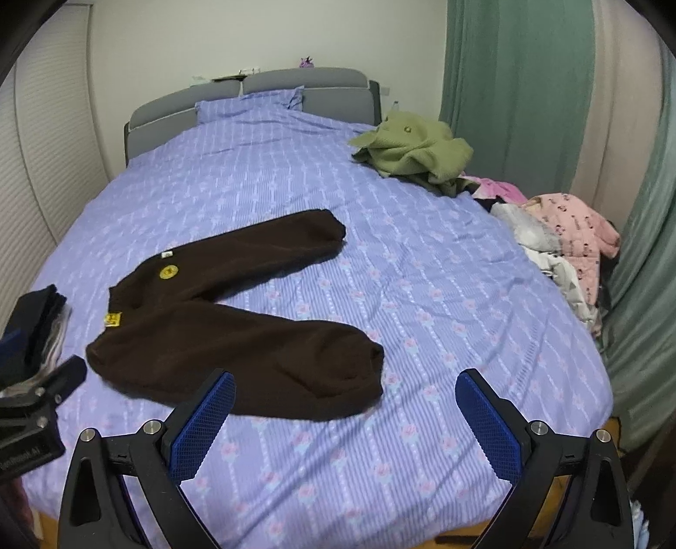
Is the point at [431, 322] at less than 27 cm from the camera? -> No
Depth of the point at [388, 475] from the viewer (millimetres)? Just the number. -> 272
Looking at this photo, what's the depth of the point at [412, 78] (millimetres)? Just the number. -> 1701
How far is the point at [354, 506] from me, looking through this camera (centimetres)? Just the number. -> 24
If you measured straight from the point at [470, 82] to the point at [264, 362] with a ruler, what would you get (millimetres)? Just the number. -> 2029
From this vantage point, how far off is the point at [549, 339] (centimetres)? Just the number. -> 41
